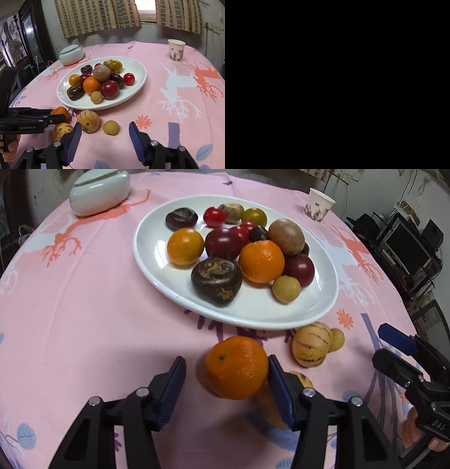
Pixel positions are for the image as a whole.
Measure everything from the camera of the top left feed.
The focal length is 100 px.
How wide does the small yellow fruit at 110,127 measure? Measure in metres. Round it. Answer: 0.03 m
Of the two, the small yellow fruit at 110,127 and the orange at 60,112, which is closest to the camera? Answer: the small yellow fruit
